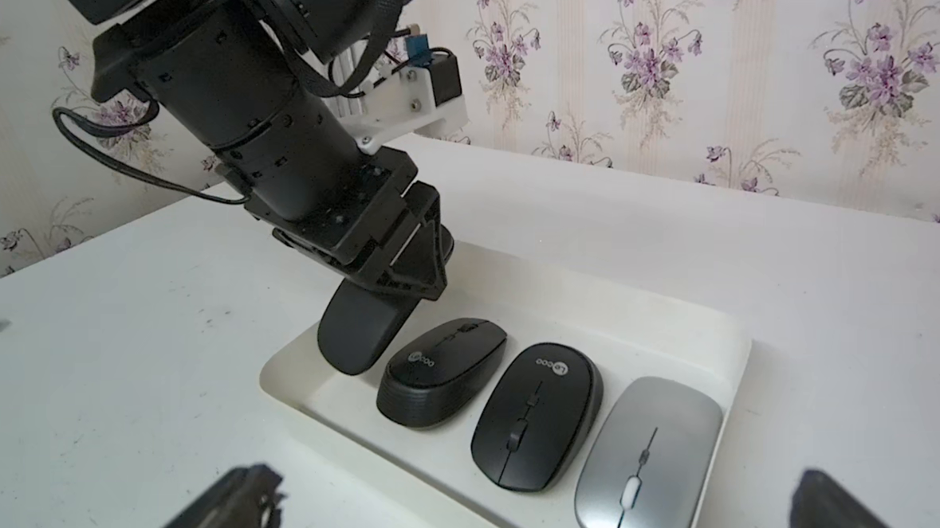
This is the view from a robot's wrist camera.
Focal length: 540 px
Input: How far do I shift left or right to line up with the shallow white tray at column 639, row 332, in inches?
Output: It comes to 3.5in to the right.
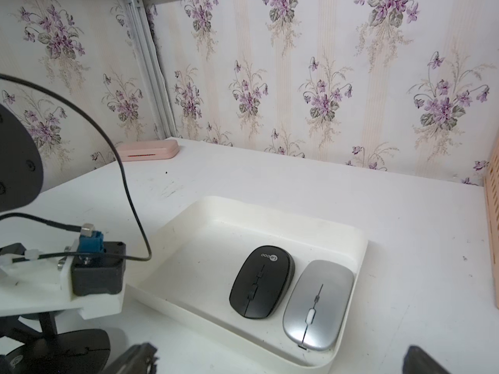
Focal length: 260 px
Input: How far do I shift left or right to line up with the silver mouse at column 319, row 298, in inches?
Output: It comes to 2.1in to the right.
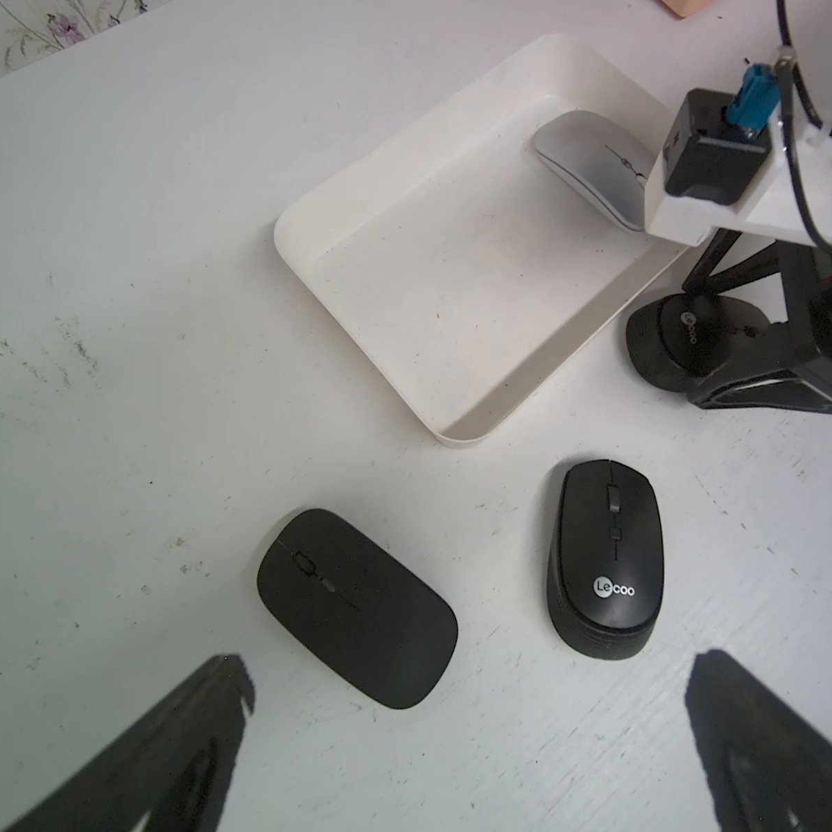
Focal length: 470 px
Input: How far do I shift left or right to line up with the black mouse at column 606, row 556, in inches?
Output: It comes to 2.7in to the right.
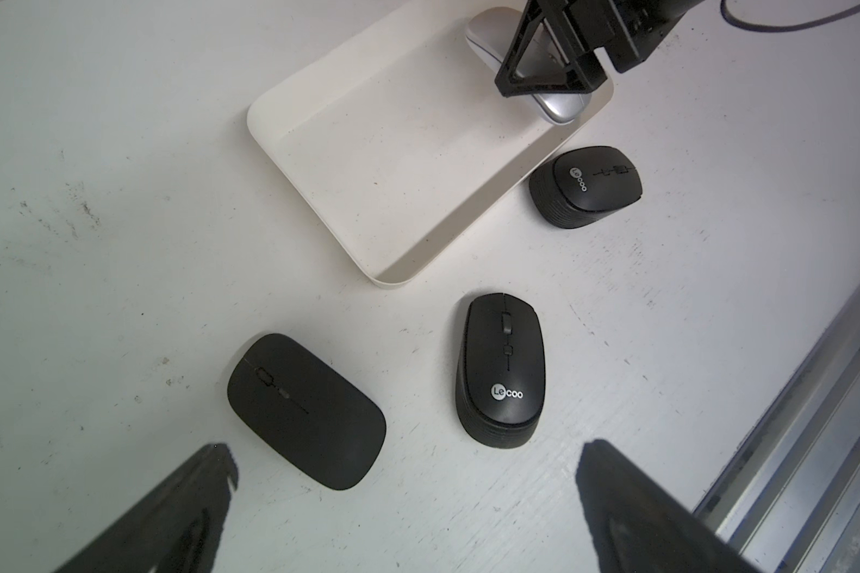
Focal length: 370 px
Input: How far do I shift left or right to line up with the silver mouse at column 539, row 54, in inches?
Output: It comes to 3.5in to the right.
